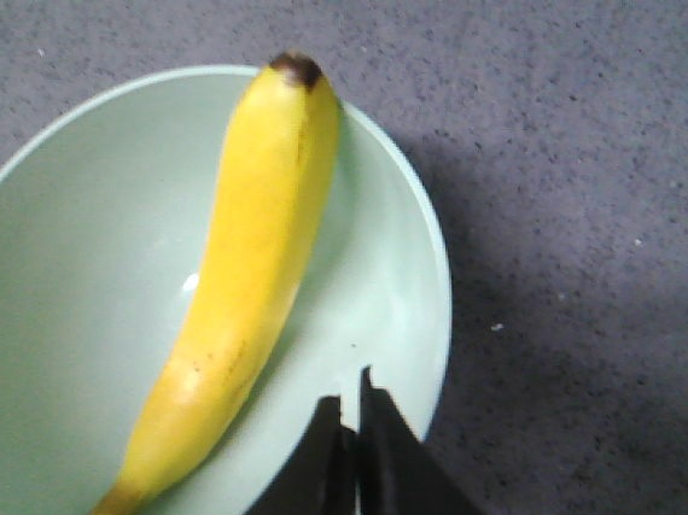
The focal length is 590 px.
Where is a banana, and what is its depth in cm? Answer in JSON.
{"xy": [279, 151], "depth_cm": 19.8}
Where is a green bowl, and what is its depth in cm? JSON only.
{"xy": [86, 234], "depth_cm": 27.0}
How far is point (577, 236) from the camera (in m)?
0.274
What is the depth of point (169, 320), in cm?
29.1
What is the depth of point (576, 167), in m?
0.284
